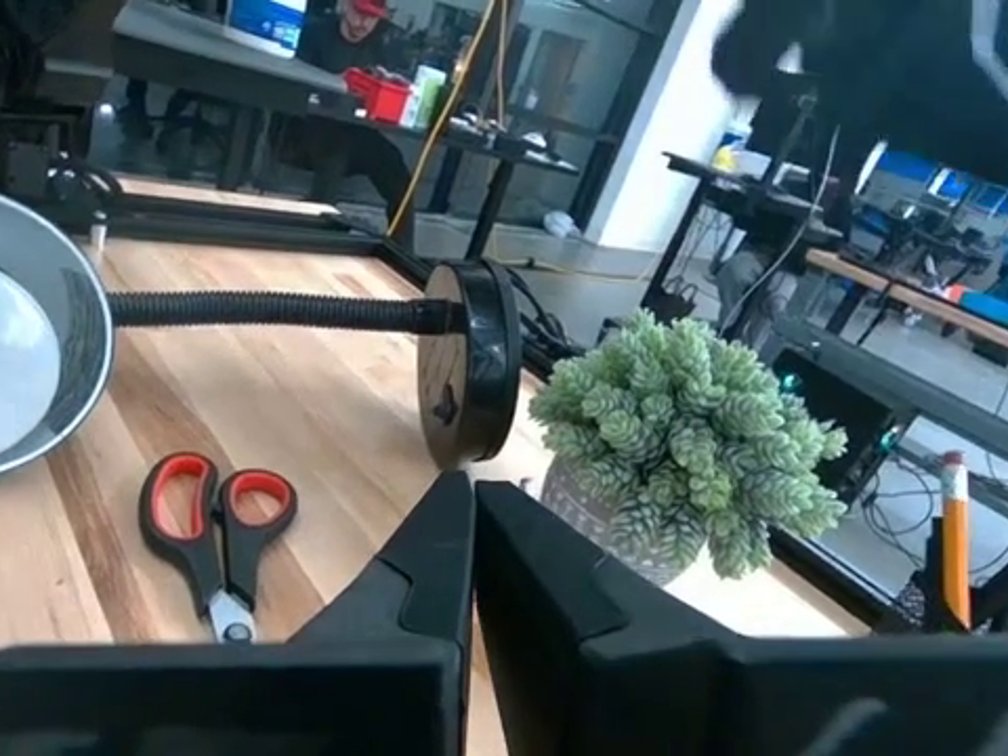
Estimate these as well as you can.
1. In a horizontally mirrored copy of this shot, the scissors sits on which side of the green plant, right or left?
right
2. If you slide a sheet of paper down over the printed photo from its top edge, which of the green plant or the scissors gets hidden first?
the green plant
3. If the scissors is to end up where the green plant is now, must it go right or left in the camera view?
right
